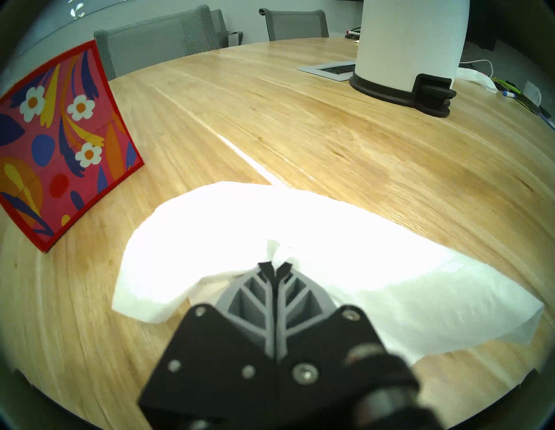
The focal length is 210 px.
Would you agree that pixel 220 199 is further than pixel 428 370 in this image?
Yes

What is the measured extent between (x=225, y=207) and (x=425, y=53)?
33.2 centimetres

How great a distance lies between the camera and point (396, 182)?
169 millimetres

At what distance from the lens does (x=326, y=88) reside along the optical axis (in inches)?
13.11

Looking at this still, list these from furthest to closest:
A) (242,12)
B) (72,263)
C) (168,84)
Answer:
(242,12) → (168,84) → (72,263)

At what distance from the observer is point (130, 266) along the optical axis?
0.121 meters

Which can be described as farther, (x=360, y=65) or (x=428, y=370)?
(x=360, y=65)

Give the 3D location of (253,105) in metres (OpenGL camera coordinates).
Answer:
(-0.032, 0.153, -0.287)

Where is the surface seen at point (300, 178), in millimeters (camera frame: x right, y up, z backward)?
(20, 30, -175)

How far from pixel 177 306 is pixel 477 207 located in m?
0.232

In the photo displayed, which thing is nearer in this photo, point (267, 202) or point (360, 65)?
point (267, 202)

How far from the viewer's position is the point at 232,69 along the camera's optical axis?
438 millimetres

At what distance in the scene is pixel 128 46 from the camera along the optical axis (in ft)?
1.924

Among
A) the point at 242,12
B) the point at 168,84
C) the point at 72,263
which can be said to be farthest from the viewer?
the point at 242,12

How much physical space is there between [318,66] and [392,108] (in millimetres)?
253

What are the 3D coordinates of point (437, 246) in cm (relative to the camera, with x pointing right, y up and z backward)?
(10.3, -2.1, -12.3)

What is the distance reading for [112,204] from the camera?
160 millimetres

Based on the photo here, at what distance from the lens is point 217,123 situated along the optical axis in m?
0.251

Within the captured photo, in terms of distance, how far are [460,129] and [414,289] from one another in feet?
0.878

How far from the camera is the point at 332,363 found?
0.052 meters

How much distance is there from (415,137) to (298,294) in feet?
0.770

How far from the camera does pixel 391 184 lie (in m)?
0.168

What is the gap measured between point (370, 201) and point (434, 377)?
117 mm
